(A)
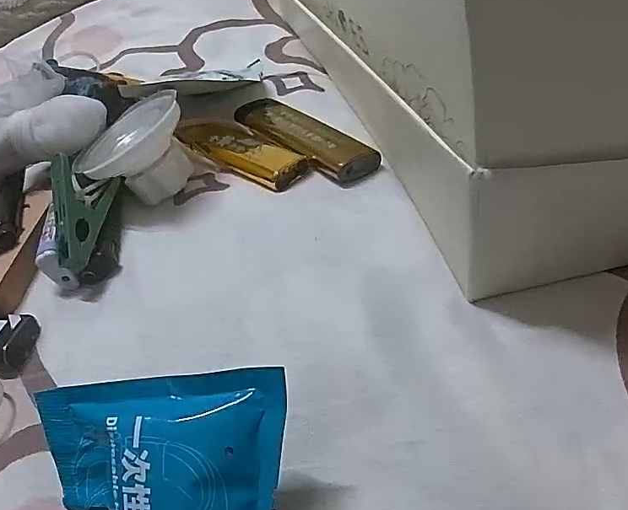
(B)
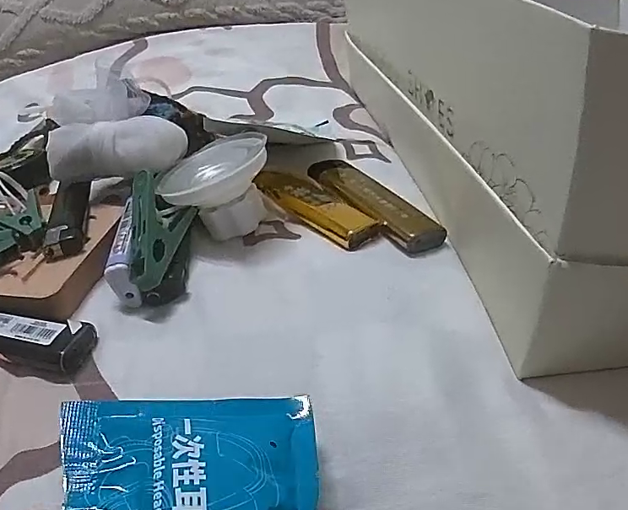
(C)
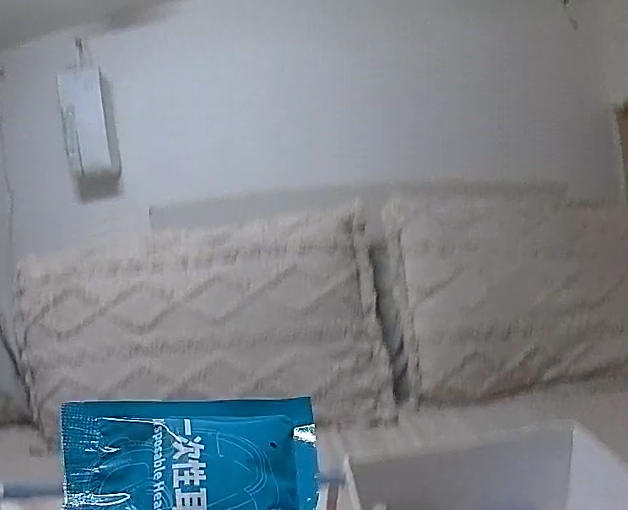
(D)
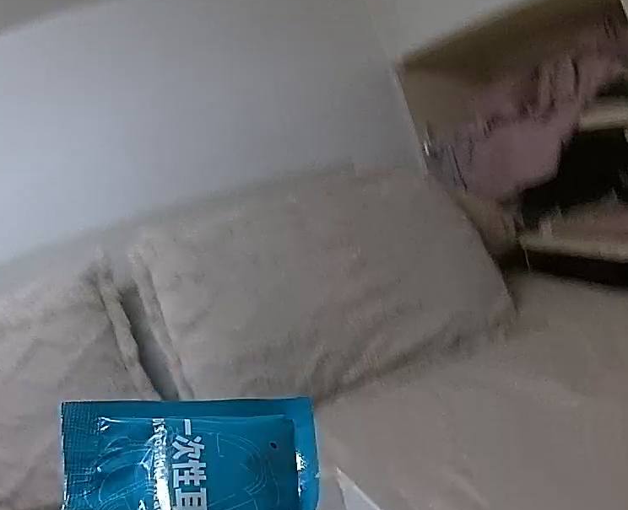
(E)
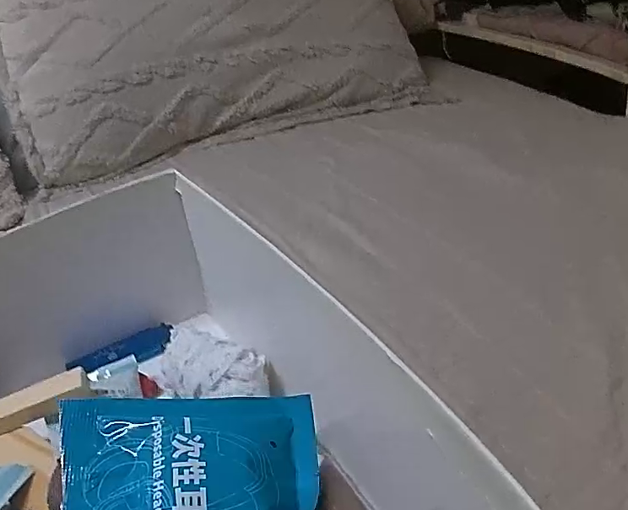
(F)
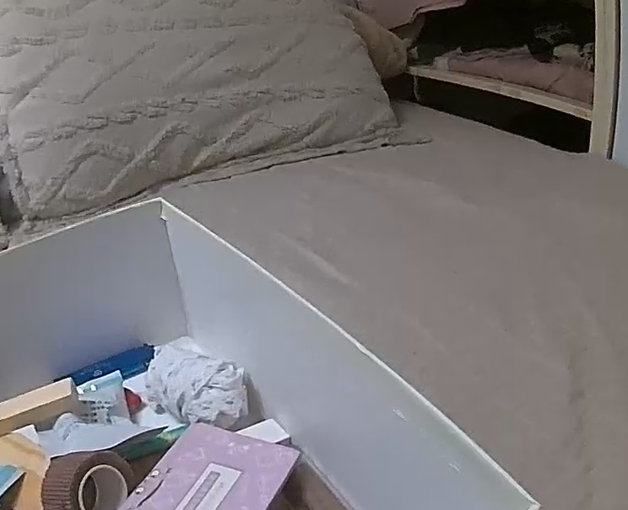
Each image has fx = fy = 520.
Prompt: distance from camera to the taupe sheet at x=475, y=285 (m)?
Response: 0.474m

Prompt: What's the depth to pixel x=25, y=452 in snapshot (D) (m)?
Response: 0.666m

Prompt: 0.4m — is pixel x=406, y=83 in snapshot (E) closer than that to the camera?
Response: no

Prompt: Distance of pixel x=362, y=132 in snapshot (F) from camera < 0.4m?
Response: no

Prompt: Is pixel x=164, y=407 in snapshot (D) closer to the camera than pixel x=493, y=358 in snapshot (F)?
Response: yes

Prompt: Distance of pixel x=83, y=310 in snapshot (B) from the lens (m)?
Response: 0.199m

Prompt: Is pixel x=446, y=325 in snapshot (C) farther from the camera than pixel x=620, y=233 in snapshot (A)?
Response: yes

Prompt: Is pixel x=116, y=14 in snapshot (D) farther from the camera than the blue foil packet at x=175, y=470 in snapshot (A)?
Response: yes

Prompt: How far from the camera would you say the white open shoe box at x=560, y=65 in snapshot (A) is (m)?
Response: 0.114m

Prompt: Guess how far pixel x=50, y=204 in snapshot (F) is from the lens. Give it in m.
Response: 0.656m

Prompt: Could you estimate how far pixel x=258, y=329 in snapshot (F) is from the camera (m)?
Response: 0.268m

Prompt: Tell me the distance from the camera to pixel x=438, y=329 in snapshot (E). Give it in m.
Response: 0.363m

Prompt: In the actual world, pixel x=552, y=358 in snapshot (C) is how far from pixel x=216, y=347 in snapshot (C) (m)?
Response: 0.618m

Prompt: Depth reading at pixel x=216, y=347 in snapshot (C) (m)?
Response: 0.856m

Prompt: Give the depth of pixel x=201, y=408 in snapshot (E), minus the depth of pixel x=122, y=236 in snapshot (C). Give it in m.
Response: -1.187m

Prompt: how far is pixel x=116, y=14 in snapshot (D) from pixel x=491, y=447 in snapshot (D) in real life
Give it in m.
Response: 1.239m

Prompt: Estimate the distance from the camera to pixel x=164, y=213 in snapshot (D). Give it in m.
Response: 1.229m

